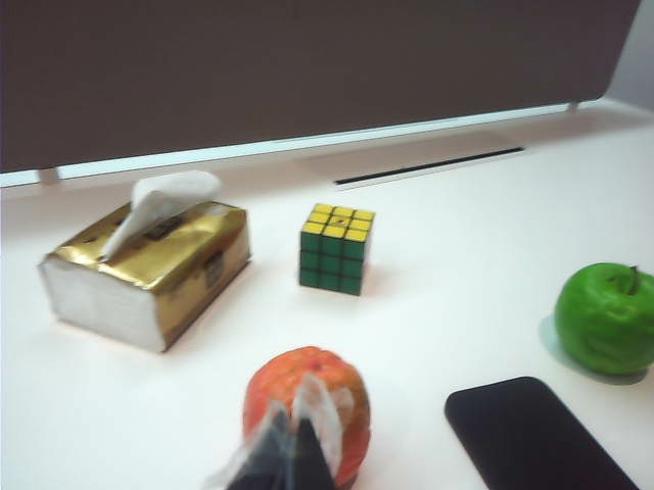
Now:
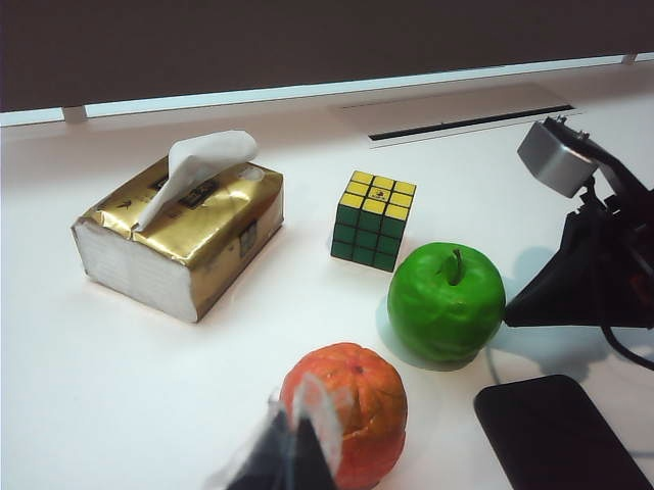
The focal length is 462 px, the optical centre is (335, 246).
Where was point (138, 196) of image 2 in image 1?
[104, 232]
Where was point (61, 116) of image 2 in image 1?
[36, 179]
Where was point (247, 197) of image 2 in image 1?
[212, 230]
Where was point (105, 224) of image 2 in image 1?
[71, 259]
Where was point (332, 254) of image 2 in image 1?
[300, 283]
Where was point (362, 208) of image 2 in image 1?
[322, 234]
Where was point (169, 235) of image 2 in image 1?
[133, 264]
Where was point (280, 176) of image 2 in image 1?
[244, 211]
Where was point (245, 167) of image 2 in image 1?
[210, 205]
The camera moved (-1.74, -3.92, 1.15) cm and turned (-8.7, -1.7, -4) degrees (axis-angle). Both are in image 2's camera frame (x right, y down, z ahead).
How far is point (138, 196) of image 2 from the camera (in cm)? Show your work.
Same point in image 1: (104, 232)
Lens distortion: small
Corrected for the turn = (104, 232) rotated by (8.7, 1.7, 4) degrees = (121, 146)
Shift in y = 146 − 196 = -50 px
Pixels from centre = 146 − 246 = -100 px
Depth = (focal length × move down − pixels from centre × move ahead) / shift = (462 × (-3.92) − (-100) × 1.15) / (-50) = (-1811.04 − (-115)) / (-50) = -1696.04 / (-50) = 33.9 cm
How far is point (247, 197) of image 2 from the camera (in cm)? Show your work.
Same point in image 1: (212, 230)
Lens distortion: small
Corrected for the turn = (212, 230) rotated by (8.7, 1.7, 4) degrees = (228, 151)
Shift in y = 151 − 197 = -46 px
Pixels from centre = 151 − 246 = -95 px
Depth = (focal length × move down − pixels from centre × move ahead) / shift = (462 × (-3.92) − (-95) × 1.15) / (-46) = (-1811.04 − (-109.25)) / (-46) = -1701.79 / (-46) = 37.0 cm
